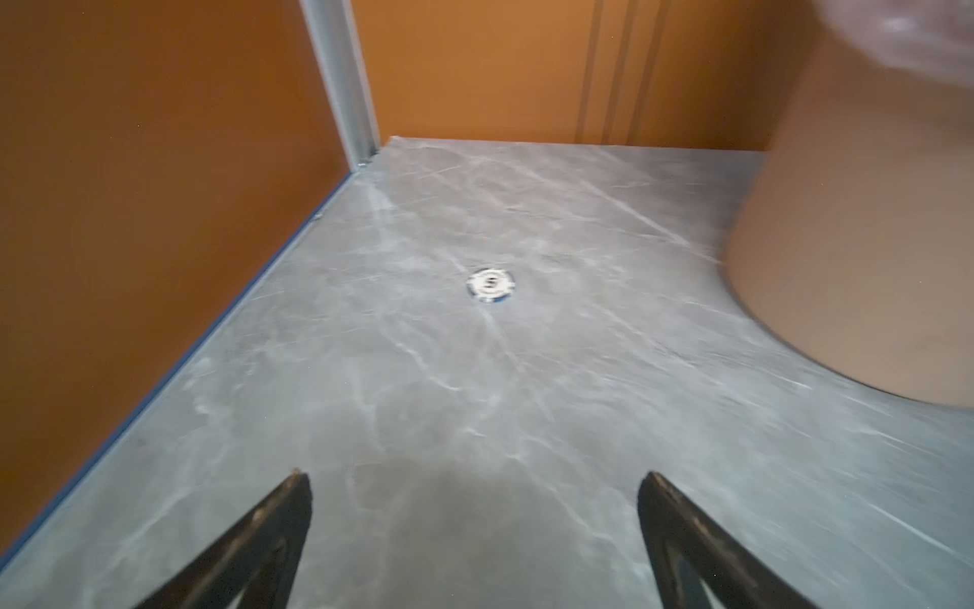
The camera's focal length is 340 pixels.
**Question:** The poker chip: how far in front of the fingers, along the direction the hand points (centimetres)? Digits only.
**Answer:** 21.3

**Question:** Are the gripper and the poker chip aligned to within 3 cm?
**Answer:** No.

